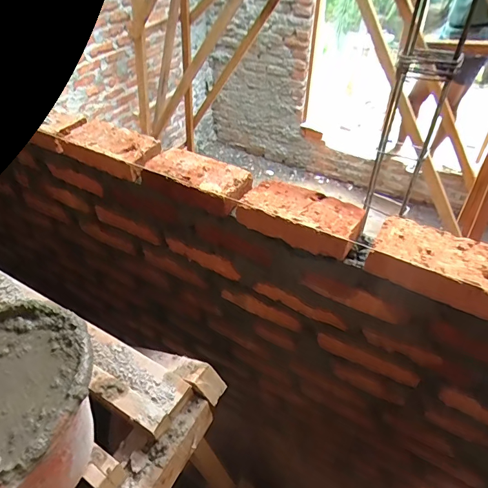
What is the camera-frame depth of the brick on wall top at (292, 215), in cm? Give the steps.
Opposite edges: (242, 196), (358, 237)
Actual size across the line of sight ≈ 20.8 cm
Size in pixels = √((358 - 242)² + (237 - 196)²) = 123 px
Focal length ≈ 380 px
Distance from the camera = focal length · actual size / size in pixels = 380 · 20.8 / 123 = 64.3 cm
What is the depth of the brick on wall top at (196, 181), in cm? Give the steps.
Opposite edges: (147, 162), (242, 197)
Actual size across the line of sight ≈ 19.3 cm
Size in pixels = √((242 - 147)² + (197 - 162)²) = 101 px
Distance from the camera = focal length · actual size / size in pixels = 380 · 19.3 / 101 = 72.6 cm
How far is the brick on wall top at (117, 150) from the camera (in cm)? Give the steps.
Opposite edges: (65, 132), (147, 161)
Actual size across the line of sight ≈ 18.5 cm
Size in pixels = √((147 - 65)² + (161 - 132)²) = 87 px
Distance from the camera = focal length · actual size / size in pixels = 380 · 18.5 / 87 = 80.8 cm
